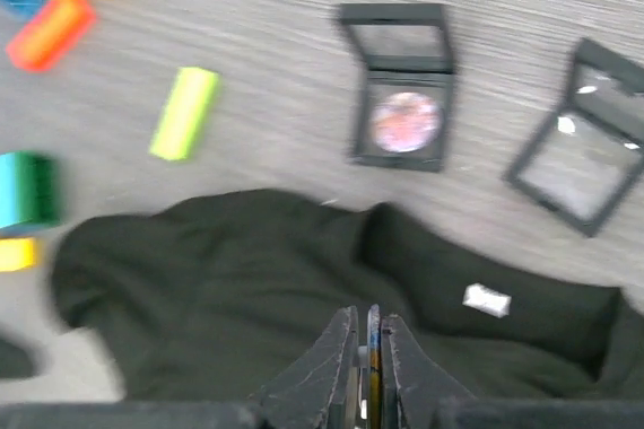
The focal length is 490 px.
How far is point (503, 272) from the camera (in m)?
0.327
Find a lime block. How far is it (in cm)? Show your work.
Pixel: (185, 113)
Endpoints: (167, 159), (203, 68)
Apparent span = sqrt((203 - 167)**2 + (159 - 68)**2) = 98 px
Physical span ~ 7.8 cm
Distance from the camera = focal length * physical span / apparent span = 490 * 7.8 / 98 = 39.0 cm
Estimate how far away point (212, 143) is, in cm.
39.5
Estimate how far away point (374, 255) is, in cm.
34.4
